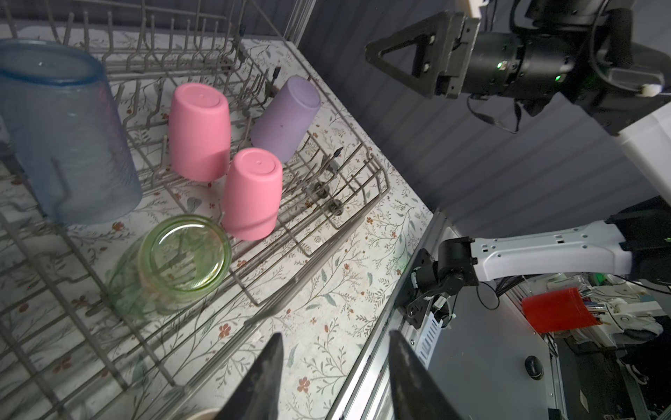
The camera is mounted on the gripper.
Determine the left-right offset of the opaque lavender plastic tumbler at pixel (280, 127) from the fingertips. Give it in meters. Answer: 0.084 meters to the left
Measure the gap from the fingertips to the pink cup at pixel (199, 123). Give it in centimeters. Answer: 29.1 centimeters
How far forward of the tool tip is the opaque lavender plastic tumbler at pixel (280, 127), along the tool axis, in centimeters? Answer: 33.7 centimeters
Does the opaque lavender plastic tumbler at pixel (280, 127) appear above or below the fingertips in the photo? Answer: above
